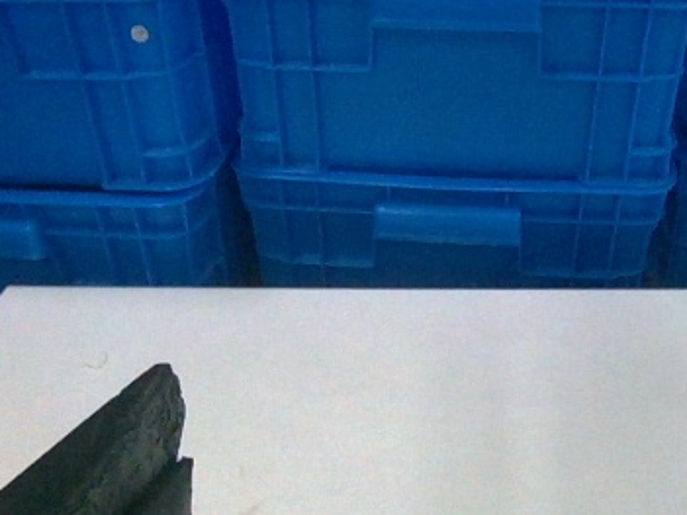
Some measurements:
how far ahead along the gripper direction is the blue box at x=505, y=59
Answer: approx. 39.9 centimetres
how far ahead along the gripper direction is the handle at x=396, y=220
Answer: approx. 38.9 centimetres
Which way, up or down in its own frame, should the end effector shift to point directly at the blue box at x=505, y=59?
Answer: down
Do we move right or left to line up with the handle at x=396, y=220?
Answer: left
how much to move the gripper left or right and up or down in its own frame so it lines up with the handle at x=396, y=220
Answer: 3.7 centimetres left / 22.2 centimetres down
